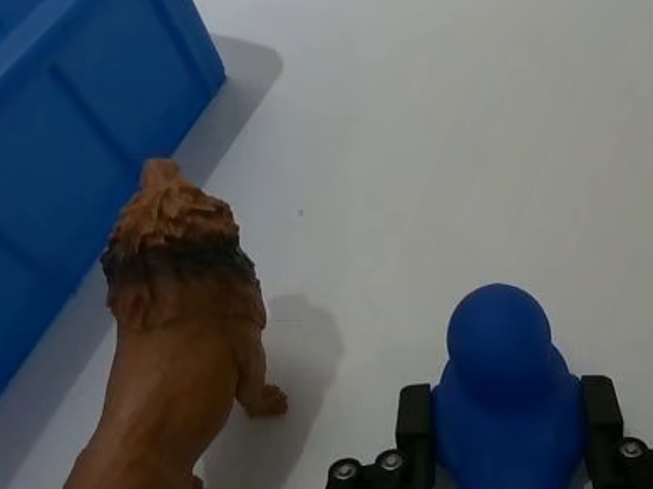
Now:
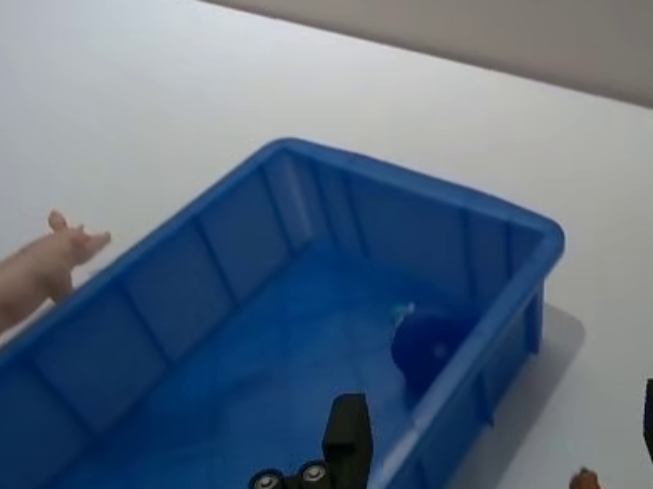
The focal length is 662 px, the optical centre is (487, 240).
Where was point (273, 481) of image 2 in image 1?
on the gripper
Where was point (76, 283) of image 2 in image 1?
out of view
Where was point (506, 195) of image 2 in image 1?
out of view
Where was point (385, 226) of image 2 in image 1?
out of view
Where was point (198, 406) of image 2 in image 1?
out of view
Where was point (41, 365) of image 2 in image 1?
out of view
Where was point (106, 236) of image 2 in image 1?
out of view
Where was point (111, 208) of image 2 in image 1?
out of view
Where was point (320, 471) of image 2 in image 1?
on the gripper
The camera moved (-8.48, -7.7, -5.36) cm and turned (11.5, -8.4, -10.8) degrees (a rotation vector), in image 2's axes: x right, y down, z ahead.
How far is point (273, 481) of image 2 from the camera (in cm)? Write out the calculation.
In image 1: it moves with the camera, so can't triangulate
Estimated depth ≈ 14.5 cm
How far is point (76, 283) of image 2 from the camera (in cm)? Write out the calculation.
In image 1: out of view, so can't triangulate
Estimated depth ≈ 38.7 cm
